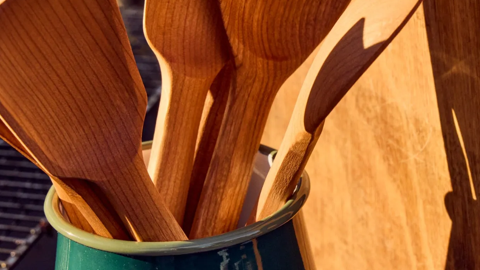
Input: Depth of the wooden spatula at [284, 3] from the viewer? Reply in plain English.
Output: Seen from the camera, the wooden spatula at [284, 3] lies at a depth of 66.3 cm.
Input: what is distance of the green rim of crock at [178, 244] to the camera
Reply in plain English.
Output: The green rim of crock at [178, 244] appears at a camera distance of 62.1 cm.
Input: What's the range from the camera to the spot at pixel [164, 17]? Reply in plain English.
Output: Measured from the camera, the spot at pixel [164, 17] is 65.6 cm away.
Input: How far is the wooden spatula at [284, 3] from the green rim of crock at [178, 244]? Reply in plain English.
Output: The actual distance between the wooden spatula at [284, 3] and the green rim of crock at [178, 244] is close to 12.6 cm.
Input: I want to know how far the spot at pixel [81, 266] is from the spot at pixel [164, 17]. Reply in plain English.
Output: Straight-line distance, the spot at pixel [81, 266] to the spot at pixel [164, 17]: 12.1 cm.
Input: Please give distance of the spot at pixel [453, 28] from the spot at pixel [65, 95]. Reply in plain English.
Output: As the crow flies, the spot at pixel [453, 28] to the spot at pixel [65, 95] is 20.2 cm.
